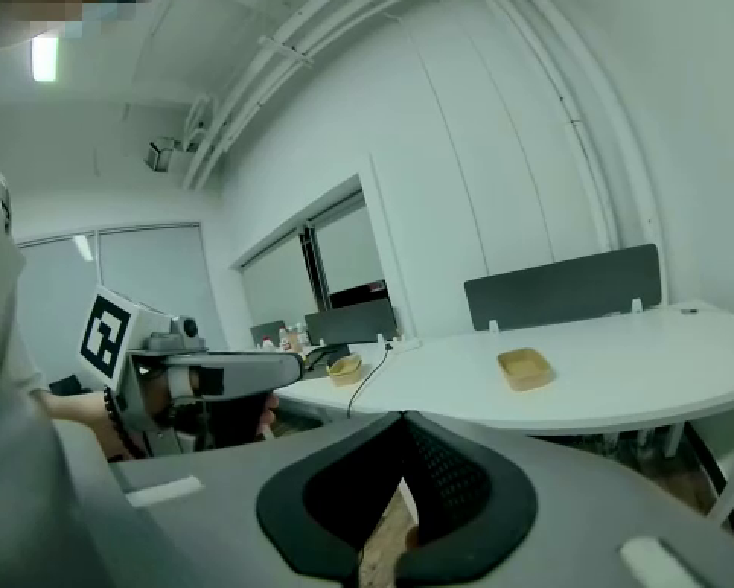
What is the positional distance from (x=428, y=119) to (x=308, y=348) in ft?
5.19

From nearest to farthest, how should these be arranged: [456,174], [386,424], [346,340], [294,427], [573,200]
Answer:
[386,424], [573,200], [456,174], [346,340], [294,427]

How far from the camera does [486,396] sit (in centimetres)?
49.6

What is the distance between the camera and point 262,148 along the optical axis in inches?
79.36

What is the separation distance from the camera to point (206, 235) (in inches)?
101.39

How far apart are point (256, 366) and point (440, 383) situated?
60.9 centimetres

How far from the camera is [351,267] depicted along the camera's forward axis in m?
1.74

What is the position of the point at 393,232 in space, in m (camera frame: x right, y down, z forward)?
(0.145, -0.347, 1.260)

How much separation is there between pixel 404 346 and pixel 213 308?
2.52 metres

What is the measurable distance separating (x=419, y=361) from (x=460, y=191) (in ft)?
2.68

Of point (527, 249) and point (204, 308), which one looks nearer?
point (527, 249)

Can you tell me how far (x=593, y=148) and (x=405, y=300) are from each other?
114.9 cm

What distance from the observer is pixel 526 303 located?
2.606ft

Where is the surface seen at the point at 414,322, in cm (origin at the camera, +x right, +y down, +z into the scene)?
(26.8, 15.9, 126.1)

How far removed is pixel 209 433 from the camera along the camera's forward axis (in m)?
0.18

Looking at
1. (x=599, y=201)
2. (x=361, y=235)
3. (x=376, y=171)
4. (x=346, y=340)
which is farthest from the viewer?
(x=361, y=235)

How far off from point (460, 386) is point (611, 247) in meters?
0.80

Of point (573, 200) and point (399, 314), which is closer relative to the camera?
point (573, 200)

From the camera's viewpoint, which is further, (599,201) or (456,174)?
(456,174)

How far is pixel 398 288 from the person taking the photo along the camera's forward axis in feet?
4.18

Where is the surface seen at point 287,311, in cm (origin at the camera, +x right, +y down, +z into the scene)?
(-80.5, 17.2, 228.7)

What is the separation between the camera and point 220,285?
2.64 meters

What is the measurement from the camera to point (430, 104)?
1.00 m
